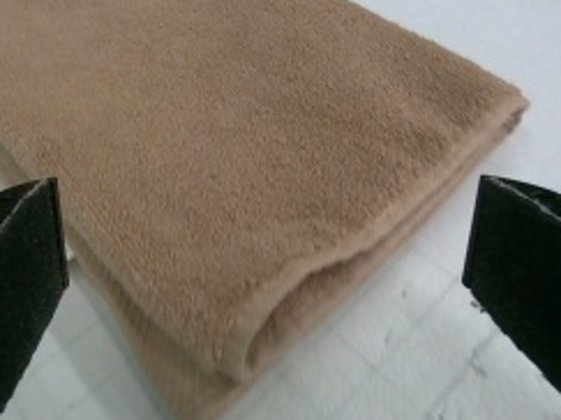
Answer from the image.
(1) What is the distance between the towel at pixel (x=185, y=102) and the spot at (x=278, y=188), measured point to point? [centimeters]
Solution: About 6.5 centimeters.
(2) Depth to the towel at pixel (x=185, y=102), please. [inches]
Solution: About 8.7 inches.
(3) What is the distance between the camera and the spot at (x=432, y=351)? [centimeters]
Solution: About 17.6 centimeters.
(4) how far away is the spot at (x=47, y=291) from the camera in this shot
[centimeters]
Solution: About 8.6 centimeters.
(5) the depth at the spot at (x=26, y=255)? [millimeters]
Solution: About 79 millimeters.
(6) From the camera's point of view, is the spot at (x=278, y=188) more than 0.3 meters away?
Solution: No.
